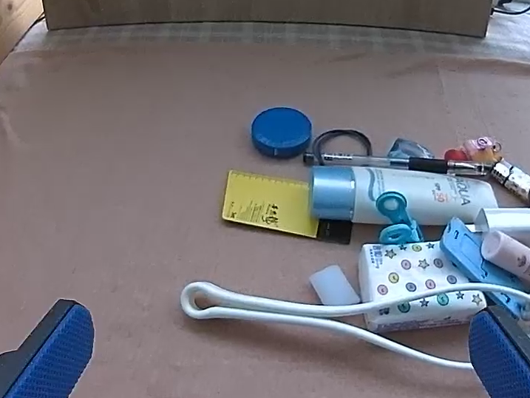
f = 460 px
Q: Checking: how far is the blue lid at column 281, row 131 from my camera right now?
(A) 68.2 centimetres
(B) 19.9 centimetres
(C) 126.2 centimetres
(D) 36.8 centimetres
A: D
Q: Width of the blue lid at column 281, row 131 please.
(A) 4.9 centimetres
(B) 3.0 centimetres
(C) 1.9 centimetres
A: A
